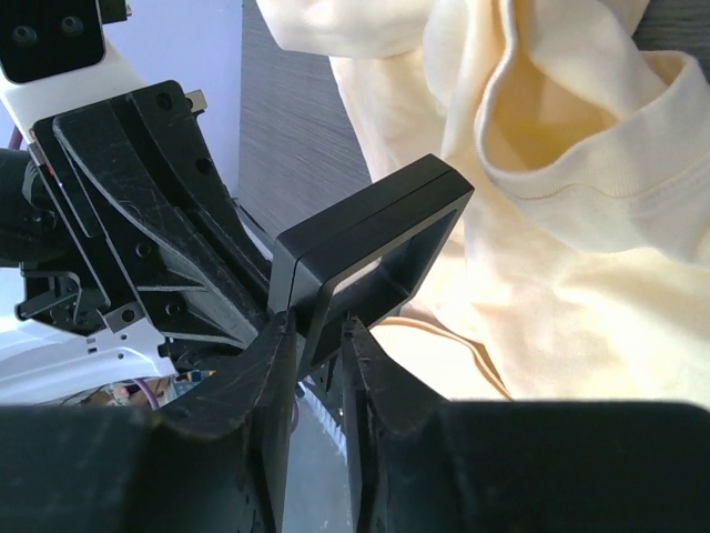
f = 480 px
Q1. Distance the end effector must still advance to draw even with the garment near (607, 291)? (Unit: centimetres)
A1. 4.5 centimetres or so.

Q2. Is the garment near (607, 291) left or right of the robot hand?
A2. From what I can see, right.

